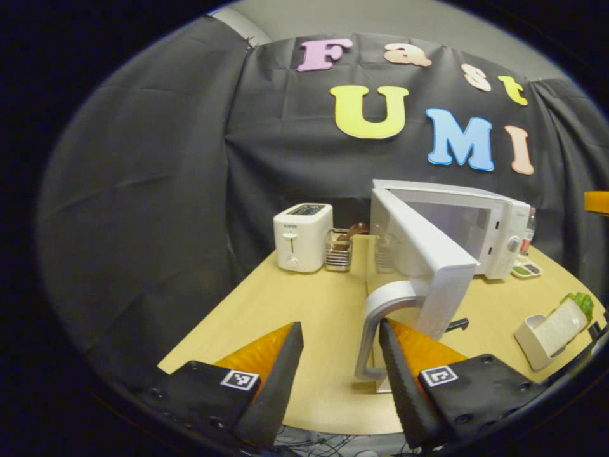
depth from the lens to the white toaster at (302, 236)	54 cm
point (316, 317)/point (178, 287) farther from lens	point (178, 287)
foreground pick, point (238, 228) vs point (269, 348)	point (269, 348)
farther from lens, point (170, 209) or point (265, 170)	point (265, 170)
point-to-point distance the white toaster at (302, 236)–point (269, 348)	45 cm
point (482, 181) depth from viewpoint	66 cm
